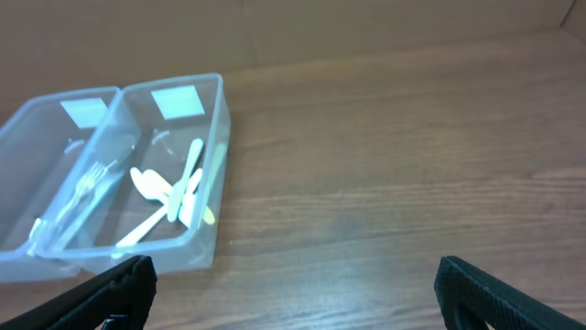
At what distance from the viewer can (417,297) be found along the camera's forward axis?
33.2 cm

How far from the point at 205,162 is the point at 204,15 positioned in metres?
0.387

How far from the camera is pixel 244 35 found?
2.101 feet

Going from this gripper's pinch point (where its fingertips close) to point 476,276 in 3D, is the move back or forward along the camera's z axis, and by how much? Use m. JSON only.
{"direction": "back", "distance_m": 0.019}

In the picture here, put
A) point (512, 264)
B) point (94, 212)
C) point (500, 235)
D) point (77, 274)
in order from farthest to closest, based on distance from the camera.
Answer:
1. point (94, 212)
2. point (77, 274)
3. point (500, 235)
4. point (512, 264)

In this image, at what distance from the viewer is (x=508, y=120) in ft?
1.582

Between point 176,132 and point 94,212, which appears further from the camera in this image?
point 176,132

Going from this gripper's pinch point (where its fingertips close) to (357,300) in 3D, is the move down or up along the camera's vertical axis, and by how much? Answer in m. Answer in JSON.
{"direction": "down", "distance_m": 0.122}

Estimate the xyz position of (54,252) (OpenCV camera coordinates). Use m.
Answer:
(-0.271, 0.102, 0.338)

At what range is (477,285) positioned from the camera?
0.242ft

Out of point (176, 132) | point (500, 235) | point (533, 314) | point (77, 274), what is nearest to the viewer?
point (533, 314)

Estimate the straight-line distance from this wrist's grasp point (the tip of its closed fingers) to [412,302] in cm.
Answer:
29.7

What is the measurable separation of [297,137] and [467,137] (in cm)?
27.7

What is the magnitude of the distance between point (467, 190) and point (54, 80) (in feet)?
2.988

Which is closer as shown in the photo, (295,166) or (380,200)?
(380,200)

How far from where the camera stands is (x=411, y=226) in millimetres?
388

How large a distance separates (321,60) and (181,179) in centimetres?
41.0

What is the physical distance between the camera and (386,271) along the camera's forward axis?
35.5 cm

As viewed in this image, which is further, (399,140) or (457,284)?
(399,140)

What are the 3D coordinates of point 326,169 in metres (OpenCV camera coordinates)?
(0.057, 0.008, 0.471)

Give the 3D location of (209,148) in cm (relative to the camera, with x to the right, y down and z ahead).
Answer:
(-10.7, -2.0, 39.2)

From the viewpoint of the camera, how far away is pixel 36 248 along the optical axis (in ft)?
1.102

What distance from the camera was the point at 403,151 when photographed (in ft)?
1.545

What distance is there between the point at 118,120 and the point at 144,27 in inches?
9.84

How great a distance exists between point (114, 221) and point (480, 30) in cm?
80.0

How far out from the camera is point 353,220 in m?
0.405

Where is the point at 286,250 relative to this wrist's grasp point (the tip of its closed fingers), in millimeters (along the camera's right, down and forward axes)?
(-5, 79, 296)
